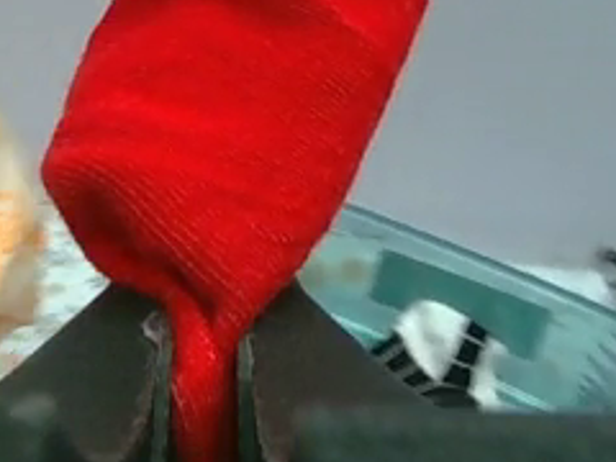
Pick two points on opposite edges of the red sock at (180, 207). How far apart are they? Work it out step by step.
Actual span ≈ 2.8 cm
Endpoints: (47, 152), (303, 259)
Span in the image = √((303 - 47)² + (259 - 152)²) = 277 px
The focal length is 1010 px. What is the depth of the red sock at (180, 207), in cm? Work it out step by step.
Distance = focal length · actual span / span in the image = 1010 · 2.8 / 277 = 10.2 cm
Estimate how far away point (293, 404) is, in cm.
7.9
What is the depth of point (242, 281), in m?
0.098
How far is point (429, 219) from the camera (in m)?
0.836
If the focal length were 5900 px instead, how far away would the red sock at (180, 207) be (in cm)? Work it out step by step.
Distance = focal length · actual span / span in the image = 5900 · 2.8 / 277 = 59.6 cm
